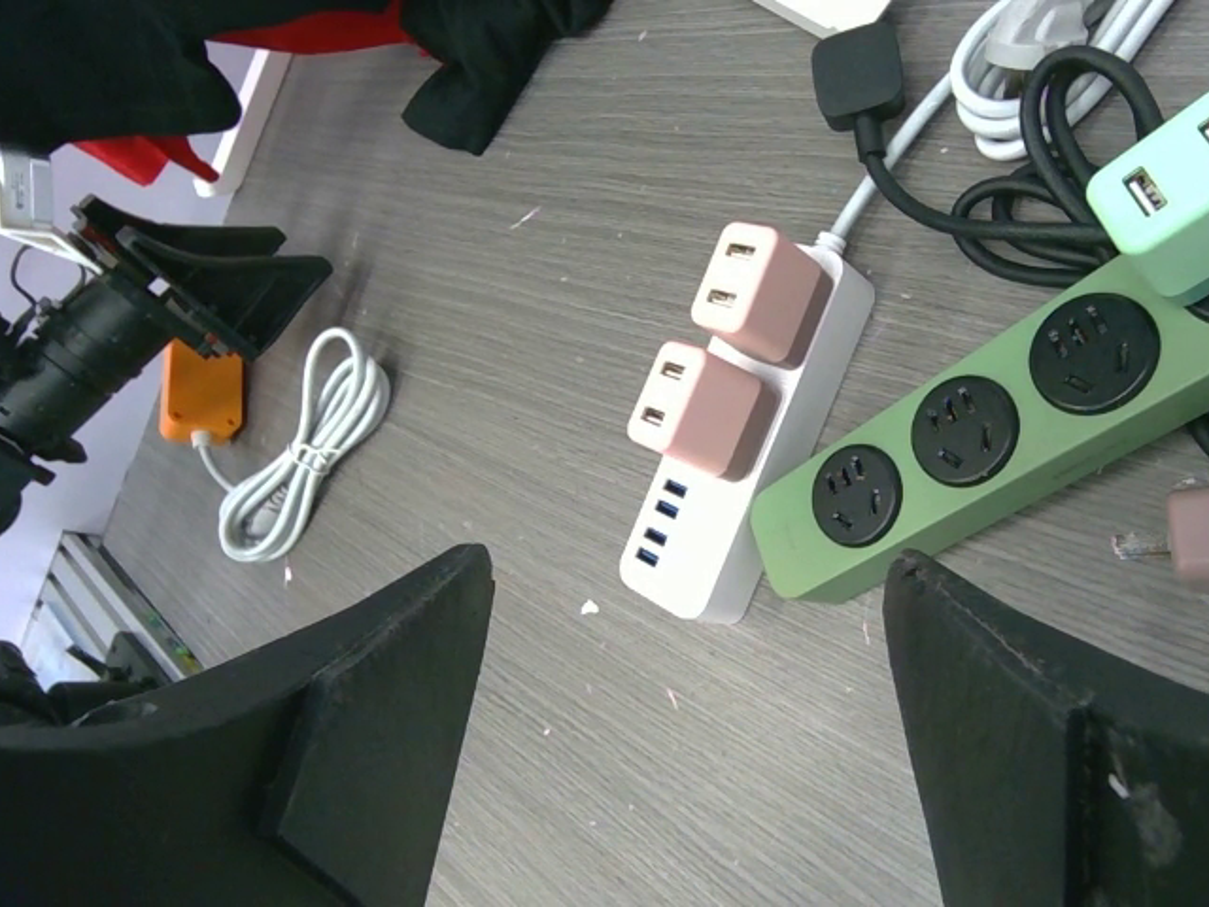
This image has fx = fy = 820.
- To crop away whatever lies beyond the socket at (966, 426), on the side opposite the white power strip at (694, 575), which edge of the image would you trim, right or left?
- right
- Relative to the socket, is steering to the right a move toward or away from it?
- toward
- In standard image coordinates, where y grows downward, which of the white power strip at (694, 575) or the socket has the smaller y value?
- the socket
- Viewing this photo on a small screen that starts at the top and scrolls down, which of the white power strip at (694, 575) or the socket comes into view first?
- the socket
